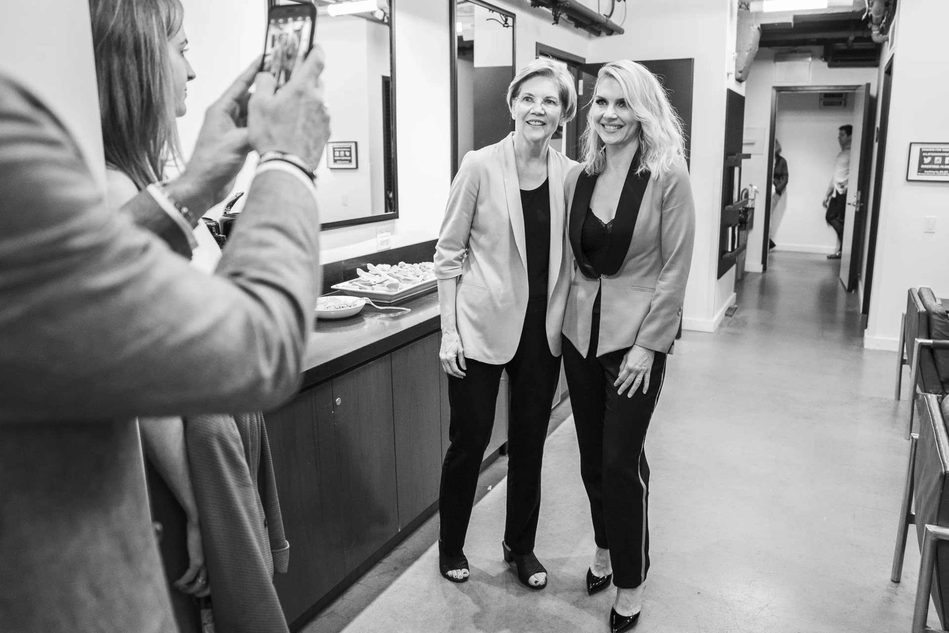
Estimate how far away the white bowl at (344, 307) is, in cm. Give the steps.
Edges: (315, 307), (365, 305)
True span: about 18.4 cm
Span in pixels = sqrt((365 - 315)^2 + (307 - 305)^2) = 50 px
Focal length: about 740 px
Distance = focal length * true span / span in pixels = 740 * 18.4 / 50 = 272.3 cm
